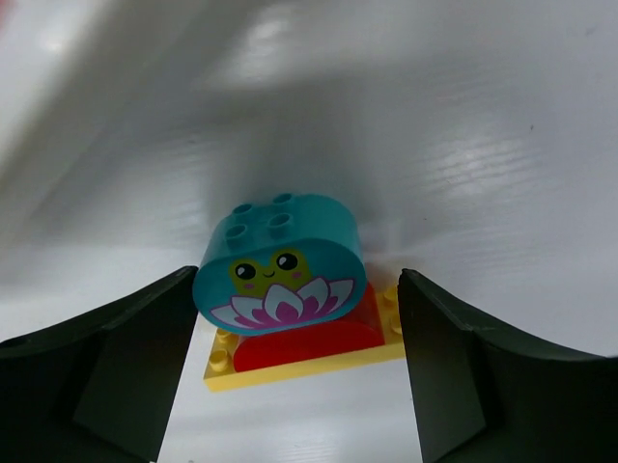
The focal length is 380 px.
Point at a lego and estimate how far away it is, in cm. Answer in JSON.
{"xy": [282, 269], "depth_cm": 12.8}
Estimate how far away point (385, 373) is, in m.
0.21
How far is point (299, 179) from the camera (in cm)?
14.8
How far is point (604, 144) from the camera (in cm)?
13.9
